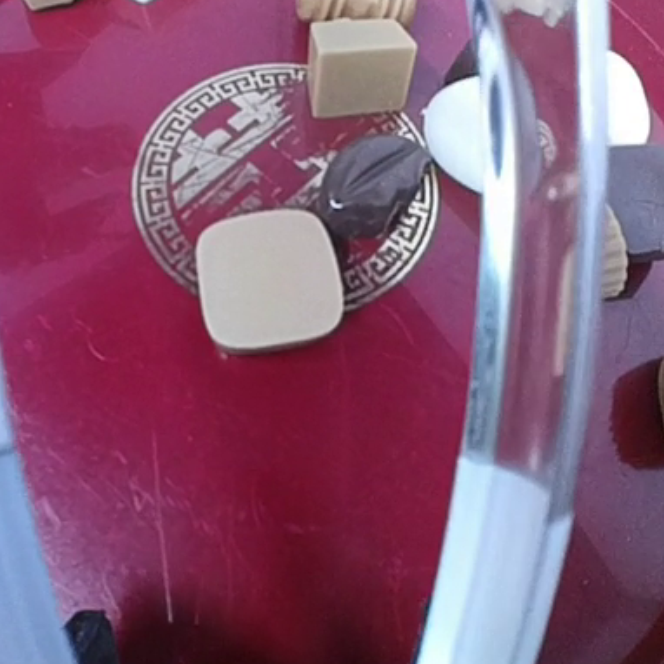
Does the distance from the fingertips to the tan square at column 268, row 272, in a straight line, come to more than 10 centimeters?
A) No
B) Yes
A

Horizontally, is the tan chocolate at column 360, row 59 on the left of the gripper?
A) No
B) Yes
A

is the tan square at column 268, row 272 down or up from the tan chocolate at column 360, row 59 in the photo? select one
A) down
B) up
A

